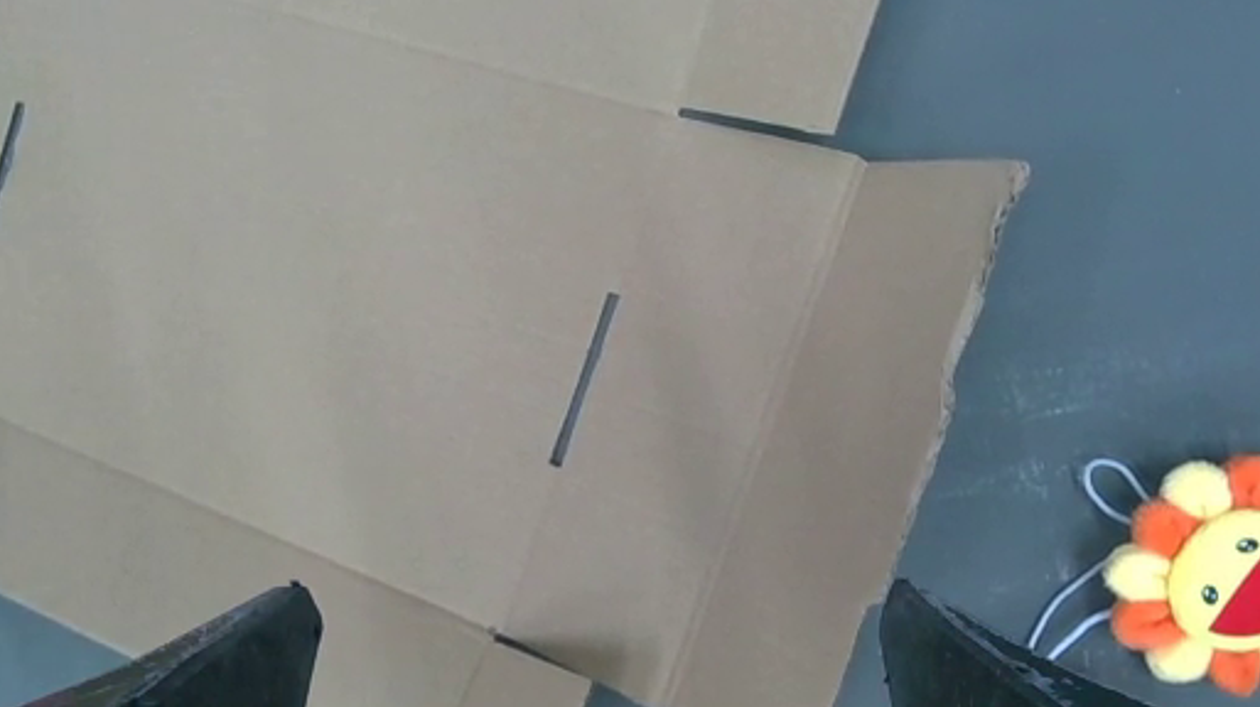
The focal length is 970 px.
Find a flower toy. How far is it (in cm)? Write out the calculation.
Location: (1236, 573)
Opposite edges: (1221, 465), (1251, 694)
Span in the image = √((1251 - 1221)² + (694 - 465)²) = 231 px
Real span ≈ 6.4 cm
Distance = focal length · real span / span in the image = 970 · 6.4 / 231 = 26.9 cm
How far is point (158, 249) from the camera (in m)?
0.36
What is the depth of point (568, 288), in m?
0.32
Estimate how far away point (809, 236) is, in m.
0.30
